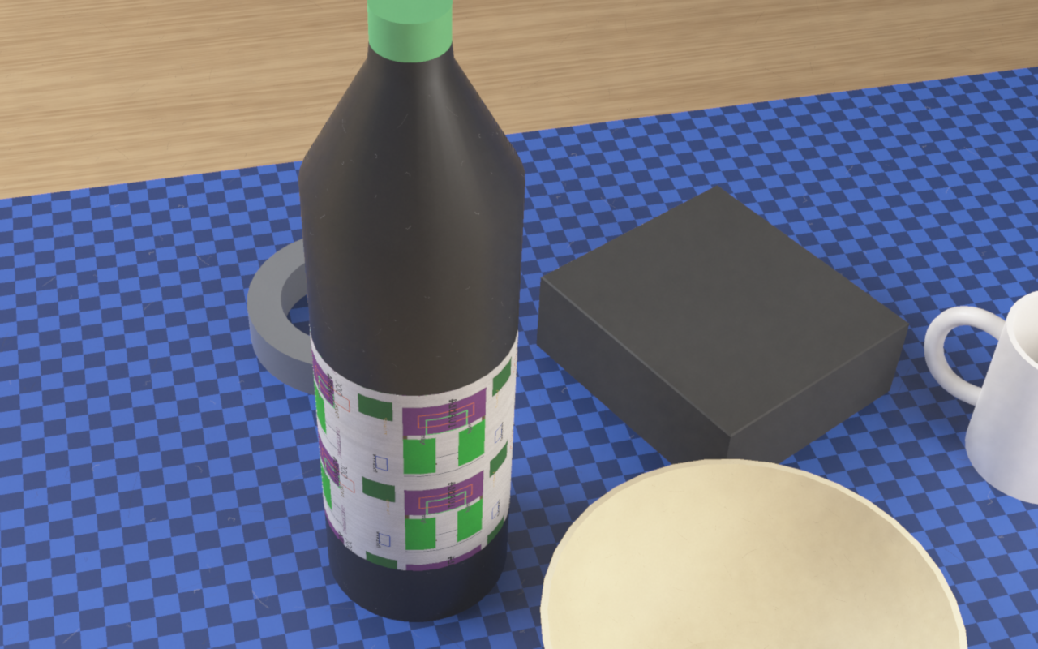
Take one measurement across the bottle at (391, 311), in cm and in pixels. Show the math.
Real size: about 8.4 cm
Edges: (309, 311), (518, 311)
Size in the image = 518 - 309 = 209 px
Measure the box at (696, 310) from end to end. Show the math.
Real size: about 15.6 cm
Edges: (614, 238), (830, 429)
Size in the image = sqrt((830 - 614)^2 + (429 - 238)^2) = 288 px
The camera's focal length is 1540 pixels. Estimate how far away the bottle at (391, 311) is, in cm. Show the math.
Depth = focal length * real size / size in the image = 1540 * 8.4 / 209 = 61.9 cm
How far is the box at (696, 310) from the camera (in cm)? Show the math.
Depth = focal length * real size / size in the image = 1540 * 15.6 / 288 = 83.4 cm
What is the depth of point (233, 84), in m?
2.12
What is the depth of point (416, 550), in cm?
68.8
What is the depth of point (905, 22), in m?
2.29
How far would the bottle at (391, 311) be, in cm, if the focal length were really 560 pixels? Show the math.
Depth = focal length * real size / size in the image = 560 * 8.4 / 209 = 22.5 cm
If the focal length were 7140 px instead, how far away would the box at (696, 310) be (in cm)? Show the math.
Depth = focal length * real size / size in the image = 7140 * 15.6 / 288 = 386.8 cm
